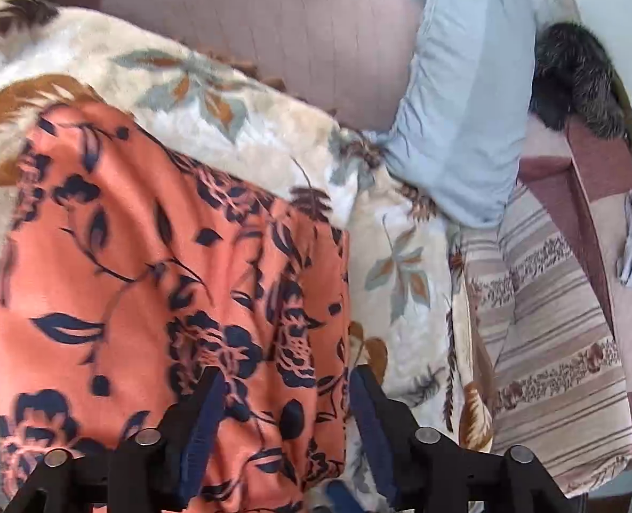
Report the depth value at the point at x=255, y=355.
19.3 cm.
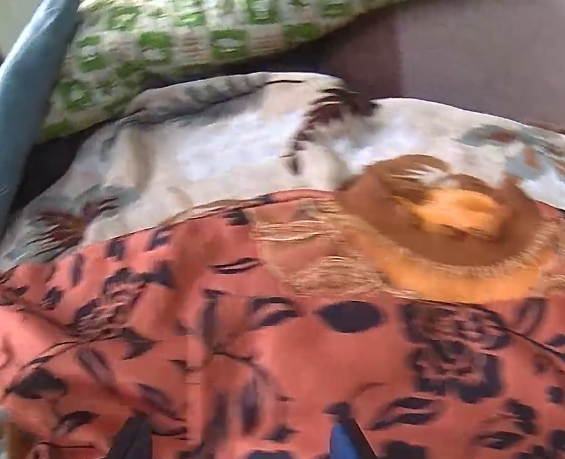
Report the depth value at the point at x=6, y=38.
79.4 cm.
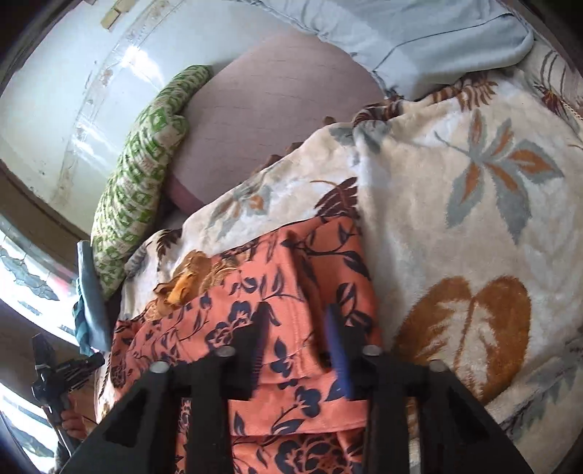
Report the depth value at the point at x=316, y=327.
15.4 cm.
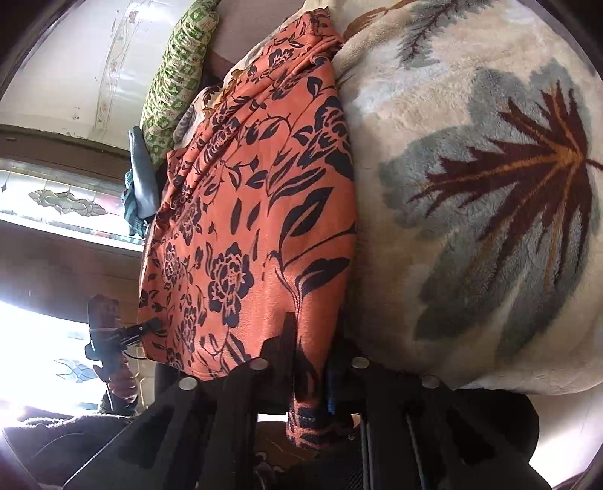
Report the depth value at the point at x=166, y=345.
33.5 cm.
